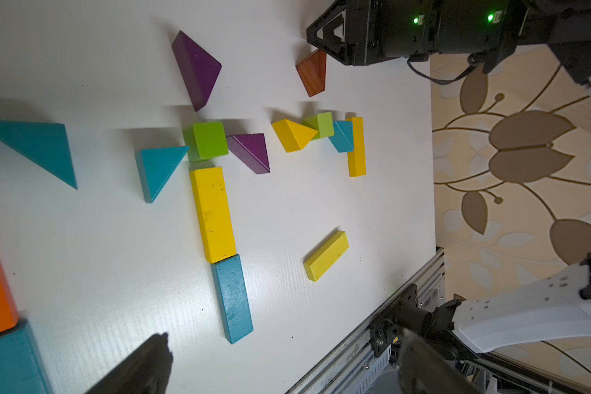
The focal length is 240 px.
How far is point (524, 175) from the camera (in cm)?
55.8
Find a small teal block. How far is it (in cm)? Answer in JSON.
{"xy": [227, 270], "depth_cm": 25.7}
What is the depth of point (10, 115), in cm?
16.4
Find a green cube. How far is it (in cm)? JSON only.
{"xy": [205, 137], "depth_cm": 22.0}
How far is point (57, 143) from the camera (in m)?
0.158
